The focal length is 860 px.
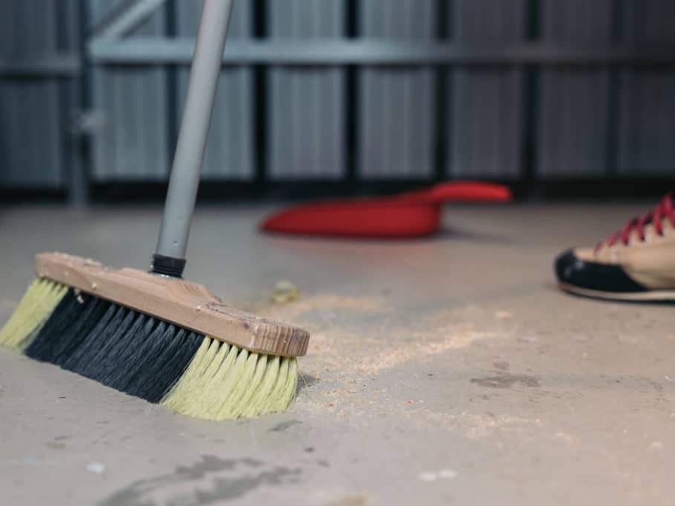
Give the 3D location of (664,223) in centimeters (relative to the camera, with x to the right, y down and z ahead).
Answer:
(55, -5, 144)

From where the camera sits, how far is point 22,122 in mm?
3005

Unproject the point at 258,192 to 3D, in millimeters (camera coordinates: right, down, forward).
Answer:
(-291, -225, 3204)

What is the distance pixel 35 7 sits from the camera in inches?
116

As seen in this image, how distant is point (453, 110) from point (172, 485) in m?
2.47

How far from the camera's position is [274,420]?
2.90 feet

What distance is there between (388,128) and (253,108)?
1.55 ft

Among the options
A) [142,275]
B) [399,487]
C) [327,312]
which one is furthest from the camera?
[327,312]

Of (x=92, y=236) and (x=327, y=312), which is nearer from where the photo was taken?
(x=327, y=312)

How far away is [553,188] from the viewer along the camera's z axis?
10.8 feet

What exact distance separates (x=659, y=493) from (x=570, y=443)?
114 millimetres

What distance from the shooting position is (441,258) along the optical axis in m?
1.96

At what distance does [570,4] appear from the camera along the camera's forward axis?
3.01 metres

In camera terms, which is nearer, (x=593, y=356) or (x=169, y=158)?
(x=593, y=356)

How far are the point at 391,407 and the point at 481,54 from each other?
7.48 ft

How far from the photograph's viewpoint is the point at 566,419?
2.92 feet

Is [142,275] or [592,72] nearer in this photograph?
[142,275]

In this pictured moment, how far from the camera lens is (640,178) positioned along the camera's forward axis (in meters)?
3.19

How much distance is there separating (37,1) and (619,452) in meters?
2.69

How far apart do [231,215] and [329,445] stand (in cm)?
202

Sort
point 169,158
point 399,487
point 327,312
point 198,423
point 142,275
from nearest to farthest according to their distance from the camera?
point 399,487
point 198,423
point 142,275
point 327,312
point 169,158

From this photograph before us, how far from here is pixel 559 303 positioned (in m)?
1.47

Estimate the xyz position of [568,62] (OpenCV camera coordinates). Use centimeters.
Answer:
(81, -67, 303)
